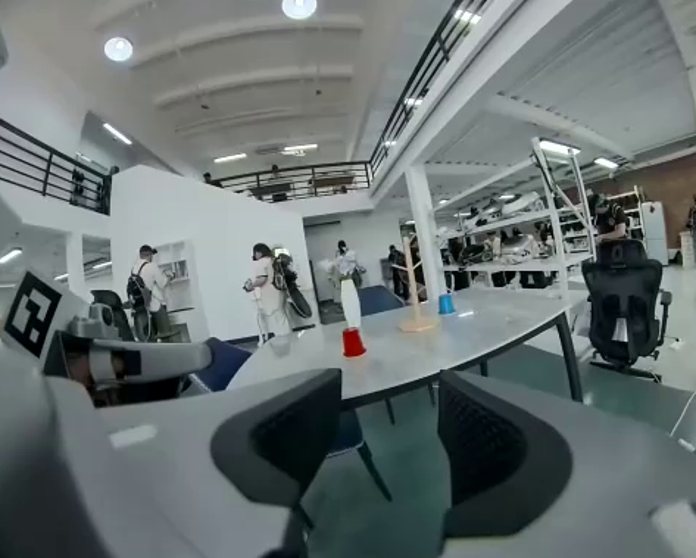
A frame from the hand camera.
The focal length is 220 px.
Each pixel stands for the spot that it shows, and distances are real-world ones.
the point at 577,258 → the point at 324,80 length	685.7cm.
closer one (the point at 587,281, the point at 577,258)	The point at 587,281.
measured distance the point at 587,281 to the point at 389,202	511.3cm.
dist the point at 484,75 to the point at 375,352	230.0cm.
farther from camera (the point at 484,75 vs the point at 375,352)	The point at 484,75.
